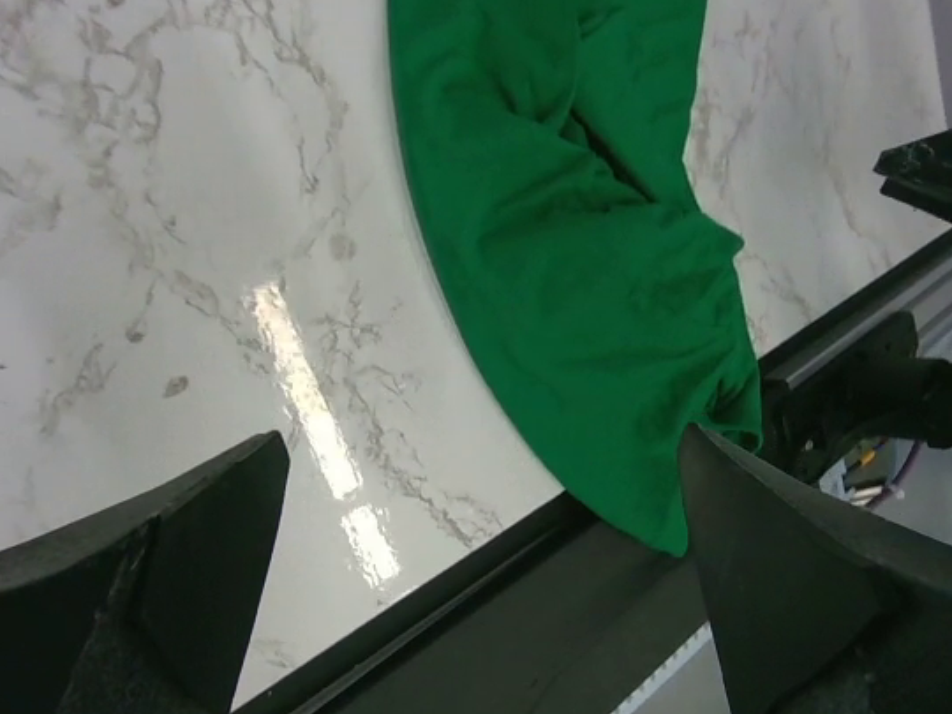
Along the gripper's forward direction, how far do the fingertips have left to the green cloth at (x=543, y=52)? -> 26.8cm.
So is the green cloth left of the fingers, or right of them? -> Right.
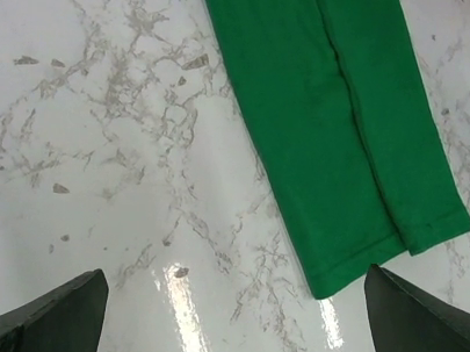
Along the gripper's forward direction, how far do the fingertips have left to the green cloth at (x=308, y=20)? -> 32.4cm.
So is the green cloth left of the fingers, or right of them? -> Right.
